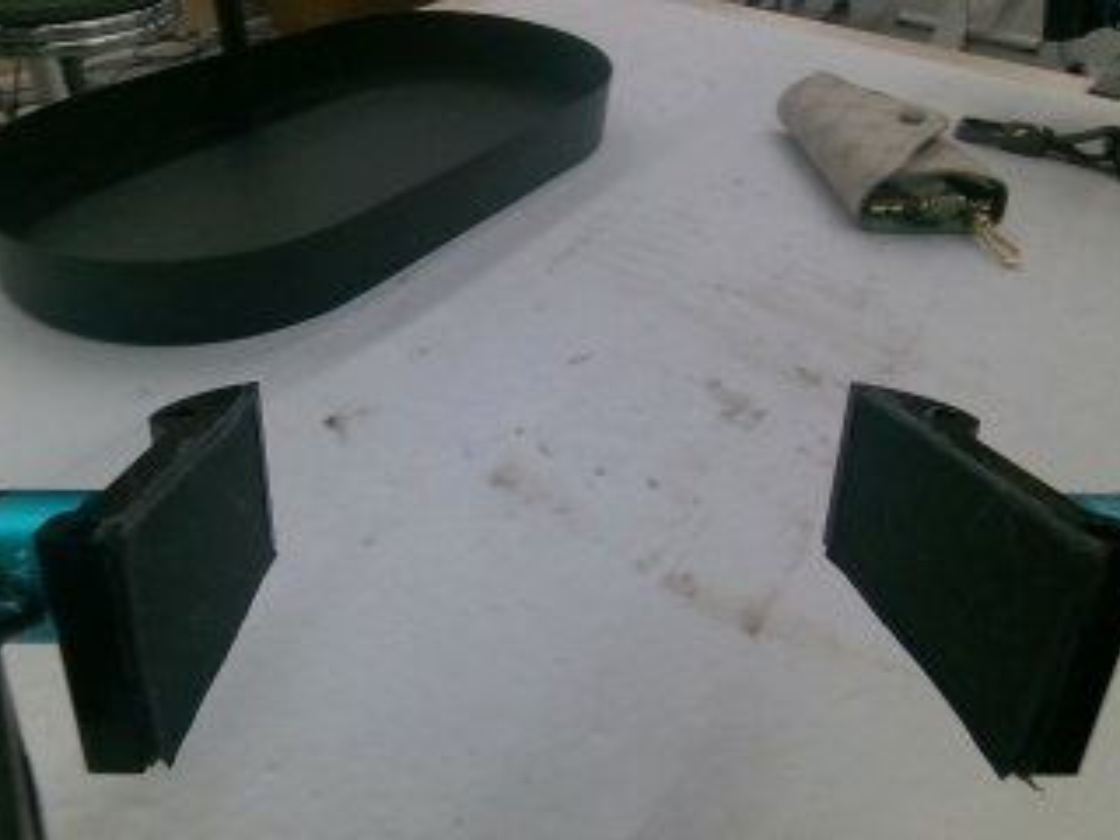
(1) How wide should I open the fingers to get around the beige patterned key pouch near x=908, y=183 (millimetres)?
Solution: 57 millimetres or so.
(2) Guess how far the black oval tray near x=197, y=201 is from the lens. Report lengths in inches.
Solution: Around 11.8 inches.
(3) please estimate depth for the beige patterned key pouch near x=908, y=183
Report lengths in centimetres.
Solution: Close to 29.9 centimetres.
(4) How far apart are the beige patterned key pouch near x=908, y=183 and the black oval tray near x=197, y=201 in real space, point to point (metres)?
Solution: They're about 0.282 metres apart.
